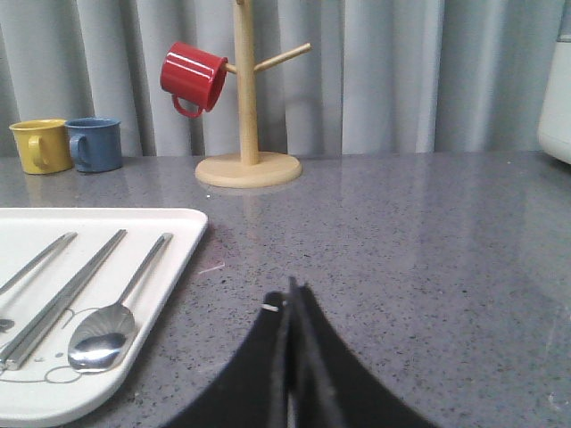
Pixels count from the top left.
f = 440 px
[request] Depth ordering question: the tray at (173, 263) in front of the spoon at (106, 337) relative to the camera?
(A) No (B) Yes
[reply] A
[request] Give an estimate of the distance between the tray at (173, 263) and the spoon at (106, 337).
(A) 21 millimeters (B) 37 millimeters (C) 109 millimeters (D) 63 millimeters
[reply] C
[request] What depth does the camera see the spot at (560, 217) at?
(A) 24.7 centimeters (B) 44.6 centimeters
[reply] B
